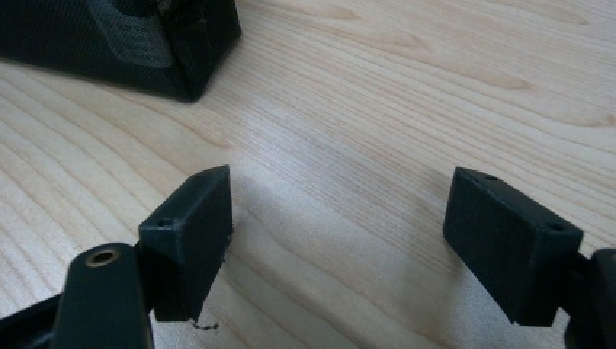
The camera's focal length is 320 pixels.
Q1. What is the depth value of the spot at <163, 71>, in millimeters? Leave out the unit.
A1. 112

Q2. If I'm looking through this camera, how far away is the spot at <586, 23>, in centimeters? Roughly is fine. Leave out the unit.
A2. 15

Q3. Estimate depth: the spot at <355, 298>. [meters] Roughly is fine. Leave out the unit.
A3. 0.09

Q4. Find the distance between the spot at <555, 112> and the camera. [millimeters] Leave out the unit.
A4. 125

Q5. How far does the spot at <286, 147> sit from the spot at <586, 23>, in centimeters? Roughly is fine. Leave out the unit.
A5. 16

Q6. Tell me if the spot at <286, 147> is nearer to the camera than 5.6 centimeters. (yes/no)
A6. no

